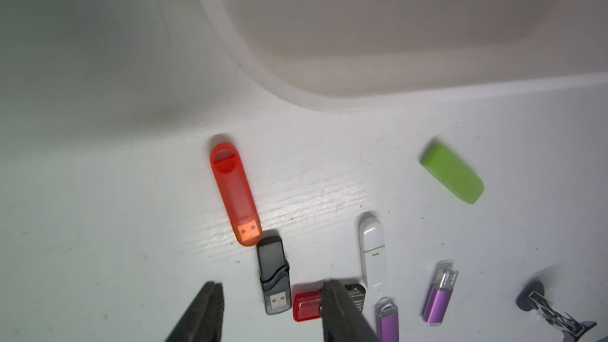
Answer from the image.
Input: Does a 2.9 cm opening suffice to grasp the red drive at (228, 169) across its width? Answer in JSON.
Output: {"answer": true}
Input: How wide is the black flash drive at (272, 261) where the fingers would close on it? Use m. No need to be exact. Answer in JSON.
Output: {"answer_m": 0.02}
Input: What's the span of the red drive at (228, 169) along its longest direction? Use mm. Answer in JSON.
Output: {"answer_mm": 64}
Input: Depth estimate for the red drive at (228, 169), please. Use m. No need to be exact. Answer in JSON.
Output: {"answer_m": 0.15}
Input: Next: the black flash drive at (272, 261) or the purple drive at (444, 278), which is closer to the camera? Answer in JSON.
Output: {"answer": "black flash drive"}
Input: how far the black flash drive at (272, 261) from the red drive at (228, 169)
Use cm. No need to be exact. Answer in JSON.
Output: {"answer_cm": 7}
